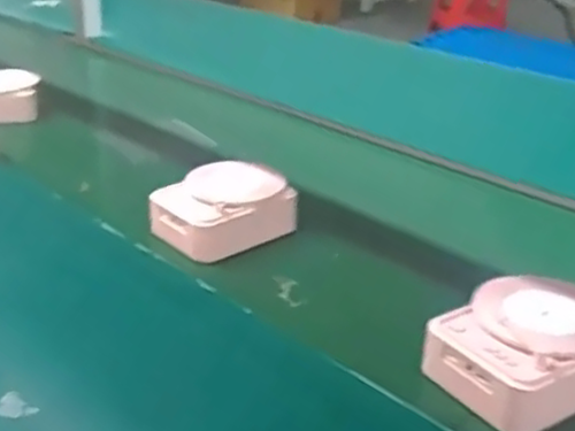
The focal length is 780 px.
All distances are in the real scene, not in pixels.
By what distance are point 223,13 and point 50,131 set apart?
781mm

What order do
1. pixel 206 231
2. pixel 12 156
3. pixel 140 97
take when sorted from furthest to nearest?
1. pixel 140 97
2. pixel 12 156
3. pixel 206 231

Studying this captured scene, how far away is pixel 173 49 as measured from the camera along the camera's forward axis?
1.69 m

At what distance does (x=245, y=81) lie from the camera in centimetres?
169.3

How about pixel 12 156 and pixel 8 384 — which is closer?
pixel 8 384

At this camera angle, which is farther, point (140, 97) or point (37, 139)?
point (140, 97)

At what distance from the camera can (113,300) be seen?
25.24 inches

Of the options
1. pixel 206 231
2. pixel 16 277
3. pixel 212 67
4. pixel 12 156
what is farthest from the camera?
pixel 212 67

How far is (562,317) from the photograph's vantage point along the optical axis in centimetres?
59.2

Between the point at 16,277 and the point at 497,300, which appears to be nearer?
the point at 497,300

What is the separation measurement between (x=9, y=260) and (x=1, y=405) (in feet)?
0.66

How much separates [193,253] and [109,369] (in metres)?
0.20

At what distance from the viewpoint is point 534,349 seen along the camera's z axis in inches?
21.84

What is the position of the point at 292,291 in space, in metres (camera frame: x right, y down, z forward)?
(0.004, 0.068, 0.701)

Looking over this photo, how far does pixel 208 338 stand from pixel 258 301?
77mm

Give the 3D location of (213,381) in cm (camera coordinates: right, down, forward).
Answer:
(-5.5, 12.2, 57.2)

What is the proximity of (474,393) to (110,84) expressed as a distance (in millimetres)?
1169

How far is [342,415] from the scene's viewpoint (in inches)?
21.69

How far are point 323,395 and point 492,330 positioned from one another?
5.12 inches

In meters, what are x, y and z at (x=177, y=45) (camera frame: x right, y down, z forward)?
(-0.239, -0.371, 1.686)

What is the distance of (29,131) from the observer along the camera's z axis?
38.75 inches

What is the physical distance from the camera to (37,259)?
2.310ft

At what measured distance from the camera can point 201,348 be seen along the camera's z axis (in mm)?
597
